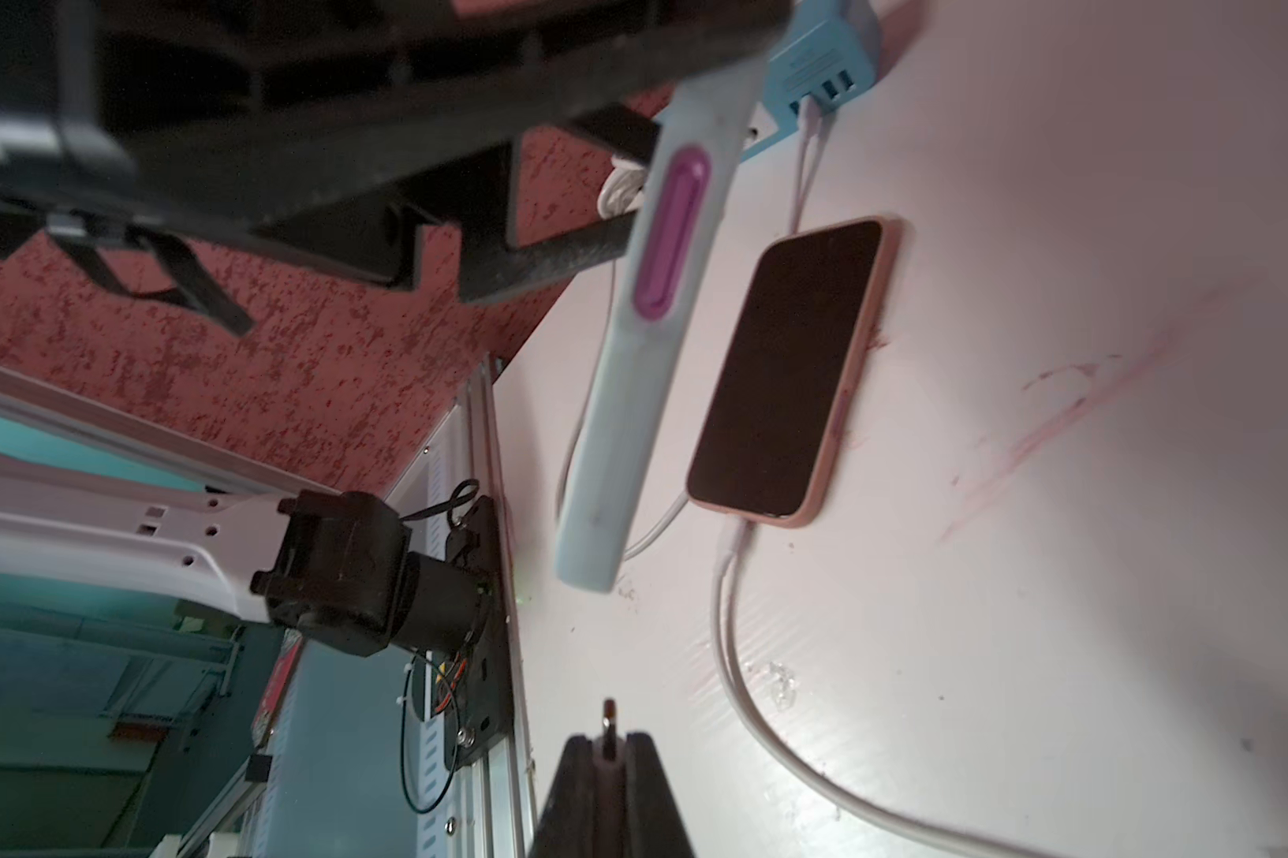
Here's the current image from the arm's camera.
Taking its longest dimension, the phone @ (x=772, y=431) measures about 148 millimeters.
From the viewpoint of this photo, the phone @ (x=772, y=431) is 257 millimeters away.
